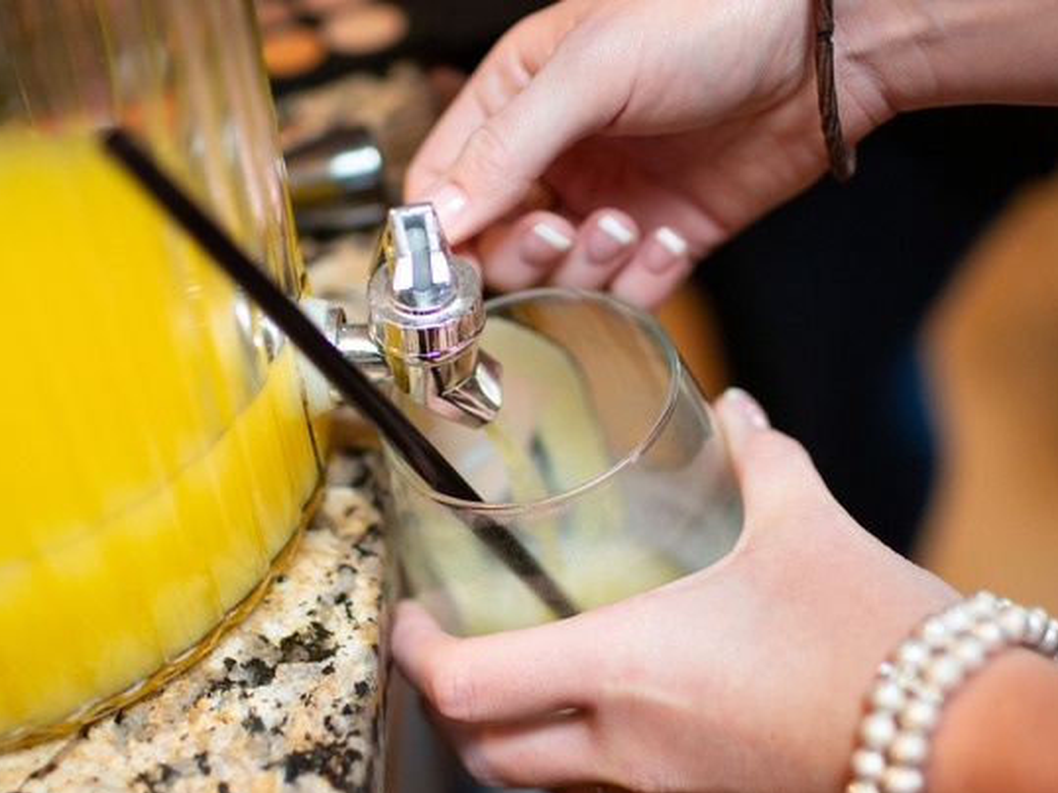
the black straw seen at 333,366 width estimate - 0.6 cm
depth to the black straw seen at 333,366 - 36.3 cm
